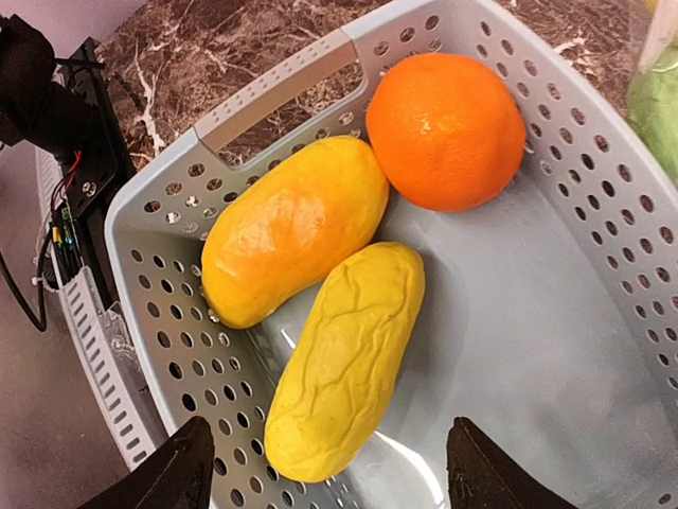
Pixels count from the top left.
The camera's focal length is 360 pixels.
<question>Let me know the depth of the basket at pixel (275, 89). Tell me briefly.</question>
<answer>It's about 14.2 cm away.</answer>
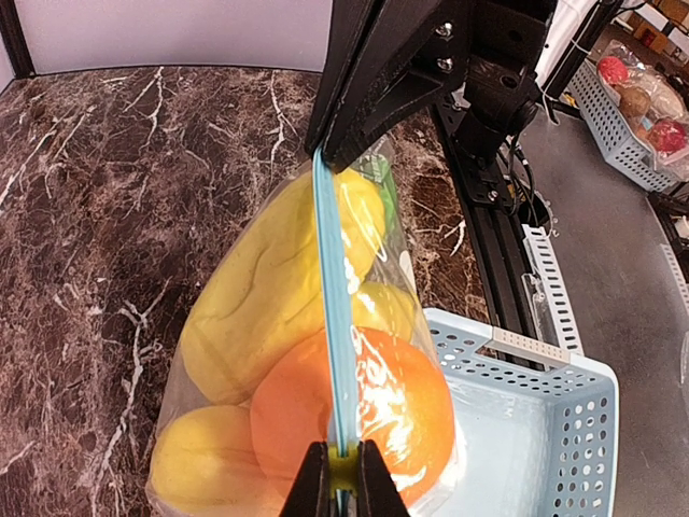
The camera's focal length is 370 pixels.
<question>Let me know the depth of the light blue zipper at pixel (333, 324). Tell me briefly.</question>
<answer>It's about 9.9 cm away.</answer>
